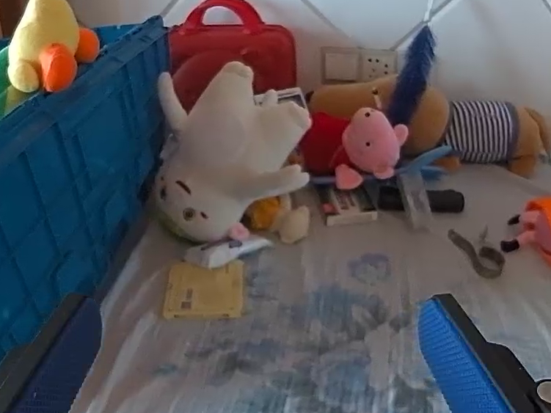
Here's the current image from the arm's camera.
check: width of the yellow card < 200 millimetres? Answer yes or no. yes
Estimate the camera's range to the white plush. approximately 606 millimetres
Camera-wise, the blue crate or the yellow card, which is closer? the blue crate
